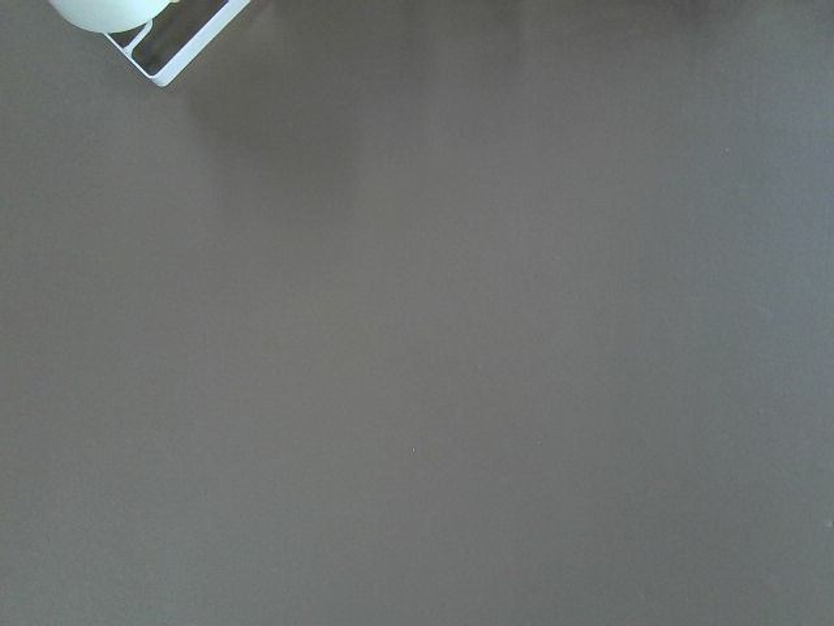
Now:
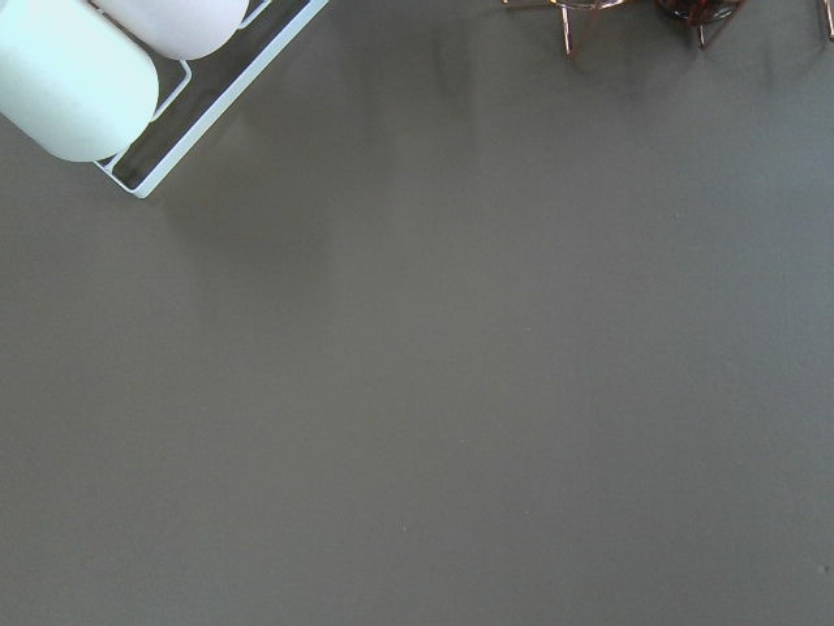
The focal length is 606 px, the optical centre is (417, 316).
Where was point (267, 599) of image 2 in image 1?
[271, 507]
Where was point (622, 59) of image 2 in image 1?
out of view
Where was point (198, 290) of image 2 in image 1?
[217, 189]
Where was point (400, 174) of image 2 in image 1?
[437, 81]
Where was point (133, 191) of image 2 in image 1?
[152, 77]
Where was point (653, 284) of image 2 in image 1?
[693, 221]
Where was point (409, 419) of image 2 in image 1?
[427, 340]
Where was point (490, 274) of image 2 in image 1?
[524, 196]
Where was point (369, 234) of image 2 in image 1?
[399, 143]
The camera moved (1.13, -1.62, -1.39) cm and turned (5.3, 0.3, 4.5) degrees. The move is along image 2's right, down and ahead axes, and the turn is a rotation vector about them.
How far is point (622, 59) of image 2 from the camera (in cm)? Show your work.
Same point in image 1: out of view, so can't triangulate
Depth ≈ 40.4 cm
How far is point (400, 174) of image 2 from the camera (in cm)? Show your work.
Same point in image 1: (437, 81)
Lens distortion: small
Corrected for the turn = (437, 81) rotated by (-5.3, -0.3, -4.5) degrees = (417, 143)
Shift in y = 143 − 174 = -31 px
Pixels from centre = 143 − 316 = -173 px
Depth = (focal length × move down − pixels from centre × move ahead) ÷ shift = (606 × (-1.62) − (-173) × (-1.39)) ÷ (-31) = (-981.72 − 240.47) ÷ (-31) = -1222.19 ÷ (-31) = 39.4 cm
